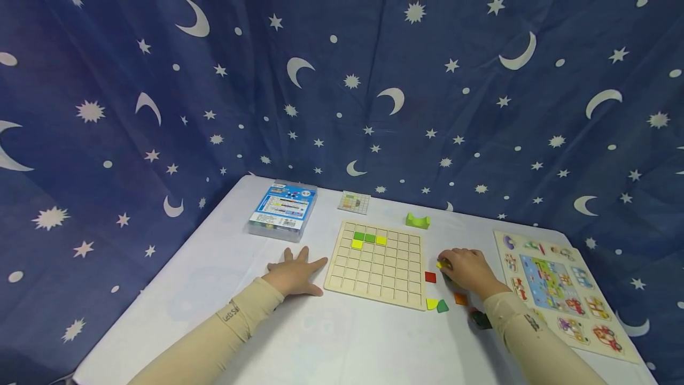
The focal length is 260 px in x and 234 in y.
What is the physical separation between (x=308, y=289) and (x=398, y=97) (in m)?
0.491

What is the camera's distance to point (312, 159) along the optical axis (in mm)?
722

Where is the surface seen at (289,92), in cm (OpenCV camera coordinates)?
(-12.0, -25.5, 58.4)

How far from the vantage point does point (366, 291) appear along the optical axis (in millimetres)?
556

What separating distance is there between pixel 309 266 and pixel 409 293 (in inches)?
9.20

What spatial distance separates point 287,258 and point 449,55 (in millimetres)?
562

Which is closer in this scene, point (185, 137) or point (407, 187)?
point (185, 137)

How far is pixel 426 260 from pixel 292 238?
0.337 metres

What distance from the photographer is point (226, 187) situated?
2.510 feet

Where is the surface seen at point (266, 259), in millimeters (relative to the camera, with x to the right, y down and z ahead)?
(-174, 171, 593)

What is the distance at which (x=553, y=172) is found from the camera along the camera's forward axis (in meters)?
0.654

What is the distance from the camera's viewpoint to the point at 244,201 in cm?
74.7

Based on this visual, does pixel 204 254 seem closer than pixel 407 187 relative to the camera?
Yes

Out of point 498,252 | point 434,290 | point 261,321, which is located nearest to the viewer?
point 261,321

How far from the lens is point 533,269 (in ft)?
2.121

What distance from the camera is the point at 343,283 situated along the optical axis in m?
0.566

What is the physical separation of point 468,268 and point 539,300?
0.229 meters

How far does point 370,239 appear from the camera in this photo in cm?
66.6

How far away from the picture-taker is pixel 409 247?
0.659m

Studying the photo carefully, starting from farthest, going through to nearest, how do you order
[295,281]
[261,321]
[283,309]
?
[283,309] > [295,281] > [261,321]

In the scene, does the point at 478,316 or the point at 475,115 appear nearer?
the point at 478,316

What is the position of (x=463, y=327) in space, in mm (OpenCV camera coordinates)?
(247, 304, 519)

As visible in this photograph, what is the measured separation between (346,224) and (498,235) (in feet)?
1.441
